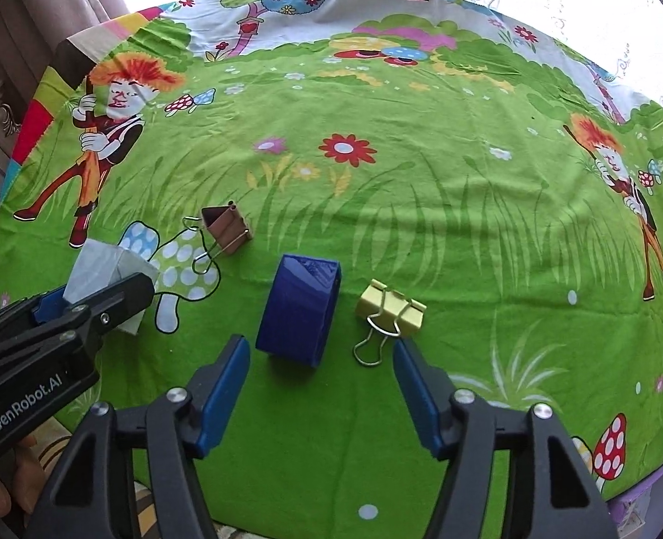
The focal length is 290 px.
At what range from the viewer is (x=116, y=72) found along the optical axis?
0.685 feet

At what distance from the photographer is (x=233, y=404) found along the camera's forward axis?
91mm

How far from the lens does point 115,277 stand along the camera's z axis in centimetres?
11.1

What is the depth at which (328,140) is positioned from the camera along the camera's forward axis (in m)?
0.197

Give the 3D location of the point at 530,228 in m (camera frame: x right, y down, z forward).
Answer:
(0.138, -0.028, 0.161)

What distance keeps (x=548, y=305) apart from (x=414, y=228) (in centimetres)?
10.2

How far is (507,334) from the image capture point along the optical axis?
137 millimetres

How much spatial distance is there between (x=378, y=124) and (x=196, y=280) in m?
0.175

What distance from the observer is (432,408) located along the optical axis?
2.93 inches

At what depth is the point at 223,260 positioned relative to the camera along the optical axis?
16.0 centimetres

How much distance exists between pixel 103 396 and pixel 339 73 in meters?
0.342

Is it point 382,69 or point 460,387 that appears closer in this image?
point 460,387

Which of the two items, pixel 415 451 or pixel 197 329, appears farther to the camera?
pixel 197 329

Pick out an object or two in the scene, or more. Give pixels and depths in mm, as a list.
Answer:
- green cartoon tablecloth (410, 217): 166 mm

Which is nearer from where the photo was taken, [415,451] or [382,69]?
[415,451]

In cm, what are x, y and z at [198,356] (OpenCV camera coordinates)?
(-7.2, 4.8, 13.8)

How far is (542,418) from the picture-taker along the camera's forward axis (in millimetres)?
60

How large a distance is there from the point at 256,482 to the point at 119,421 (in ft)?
0.282
